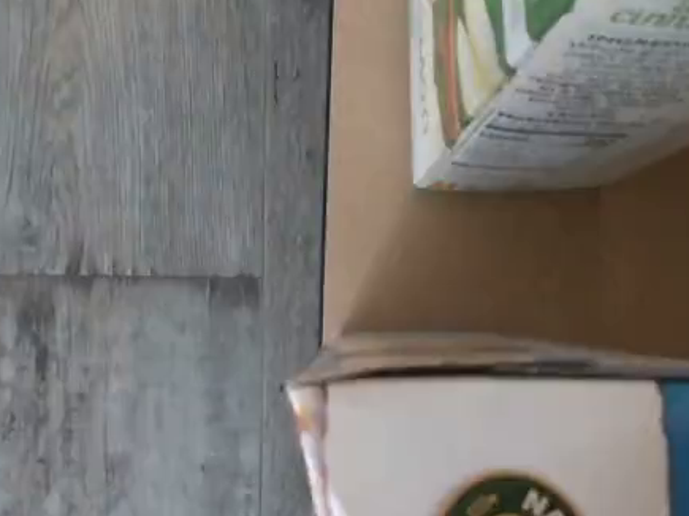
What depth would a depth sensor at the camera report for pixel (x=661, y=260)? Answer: 328 mm
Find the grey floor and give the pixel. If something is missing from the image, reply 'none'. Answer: (x=37, y=268)
